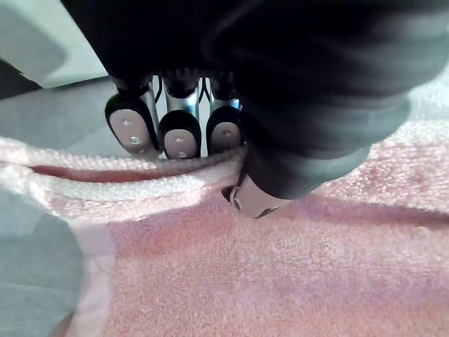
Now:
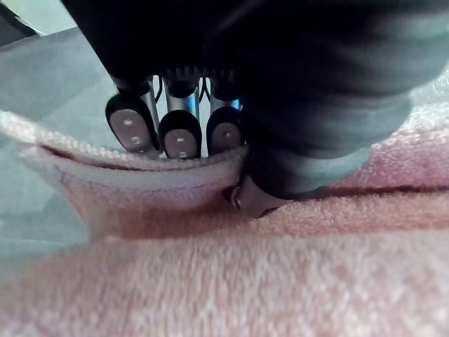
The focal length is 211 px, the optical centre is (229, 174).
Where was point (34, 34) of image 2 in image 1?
[36, 85]
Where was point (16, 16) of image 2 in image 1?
[19, 71]
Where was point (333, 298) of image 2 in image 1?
out of view
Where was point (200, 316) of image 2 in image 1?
out of view
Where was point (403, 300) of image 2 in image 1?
out of view
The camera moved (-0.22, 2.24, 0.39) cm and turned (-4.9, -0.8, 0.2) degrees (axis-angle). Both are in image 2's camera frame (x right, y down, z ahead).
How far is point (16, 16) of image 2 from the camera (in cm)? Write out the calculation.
Match in image 1: (19, 71)
Lens distortion: too large to triangulate
Estimated depth ≈ 13.7 cm
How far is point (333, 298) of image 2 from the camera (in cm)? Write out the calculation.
Match in image 1: out of view, so can't triangulate
Estimated depth ≈ 11.3 cm
